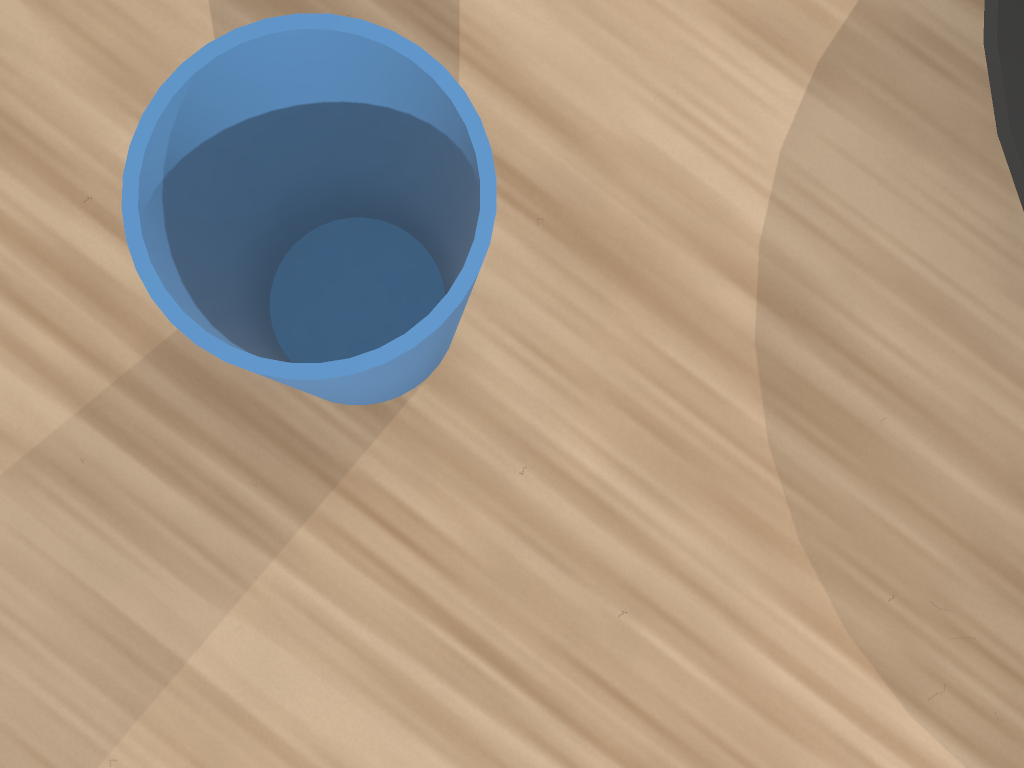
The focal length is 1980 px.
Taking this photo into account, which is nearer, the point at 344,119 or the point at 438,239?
the point at 344,119

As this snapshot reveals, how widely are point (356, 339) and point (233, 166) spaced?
0.072 meters

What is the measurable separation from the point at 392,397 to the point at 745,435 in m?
0.084

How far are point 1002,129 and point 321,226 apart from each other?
0.520ft

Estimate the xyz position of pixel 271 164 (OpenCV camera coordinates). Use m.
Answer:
(-0.051, -0.047, 0.421)

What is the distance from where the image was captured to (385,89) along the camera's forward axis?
1.261ft

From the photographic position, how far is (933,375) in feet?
1.541

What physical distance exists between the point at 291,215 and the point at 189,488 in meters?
0.069

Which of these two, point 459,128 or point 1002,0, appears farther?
point 1002,0

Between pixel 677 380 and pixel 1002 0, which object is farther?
pixel 677 380

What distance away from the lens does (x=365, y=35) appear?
0.362m

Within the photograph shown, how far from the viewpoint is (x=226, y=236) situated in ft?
1.386

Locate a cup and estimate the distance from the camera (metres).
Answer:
[312,204], 0.455 metres

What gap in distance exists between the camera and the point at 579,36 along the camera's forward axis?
1.579 feet

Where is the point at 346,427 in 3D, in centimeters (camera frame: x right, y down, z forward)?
(-3.9, 1.0, 46.8)

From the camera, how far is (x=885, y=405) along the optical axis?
0.469 m

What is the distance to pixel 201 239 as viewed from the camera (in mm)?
404

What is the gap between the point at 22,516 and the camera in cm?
46.5
